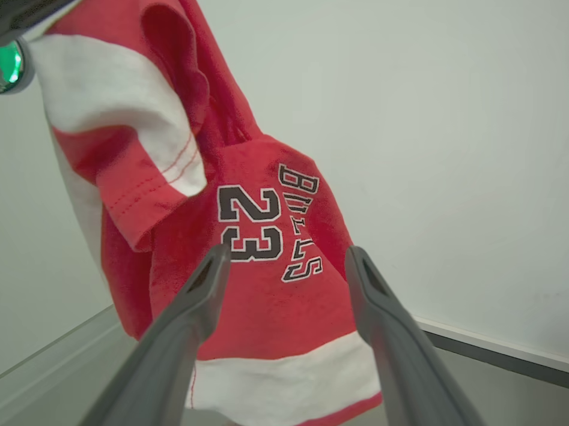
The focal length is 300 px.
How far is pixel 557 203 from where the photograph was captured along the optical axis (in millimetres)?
456

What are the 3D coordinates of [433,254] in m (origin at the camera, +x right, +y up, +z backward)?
(0.314, -0.088, -0.602)

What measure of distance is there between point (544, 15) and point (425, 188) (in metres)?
0.299

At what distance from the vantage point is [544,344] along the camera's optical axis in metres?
0.533

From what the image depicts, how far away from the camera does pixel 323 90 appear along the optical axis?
61.3 centimetres

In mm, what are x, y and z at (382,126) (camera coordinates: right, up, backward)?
(189, 168, -573)

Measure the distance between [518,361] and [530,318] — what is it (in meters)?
0.110

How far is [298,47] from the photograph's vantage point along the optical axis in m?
0.614

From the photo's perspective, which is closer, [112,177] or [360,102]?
[112,177]

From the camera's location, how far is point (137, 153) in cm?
12.1

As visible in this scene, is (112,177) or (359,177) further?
(359,177)

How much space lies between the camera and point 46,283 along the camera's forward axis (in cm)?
63.4

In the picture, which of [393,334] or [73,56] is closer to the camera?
[393,334]

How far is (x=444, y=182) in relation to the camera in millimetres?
544

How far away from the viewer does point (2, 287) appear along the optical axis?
1.858 feet

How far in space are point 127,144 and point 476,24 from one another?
54.5cm

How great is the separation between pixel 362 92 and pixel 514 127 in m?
0.263
